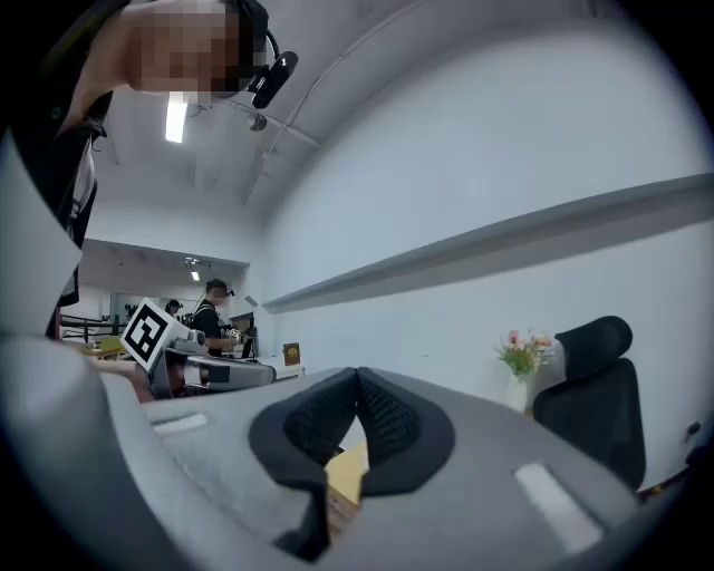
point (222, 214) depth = 87 inches
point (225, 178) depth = 80 inches
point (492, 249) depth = 25 inches
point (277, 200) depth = 98 inches
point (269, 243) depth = 93 inches
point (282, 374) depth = 57 inches
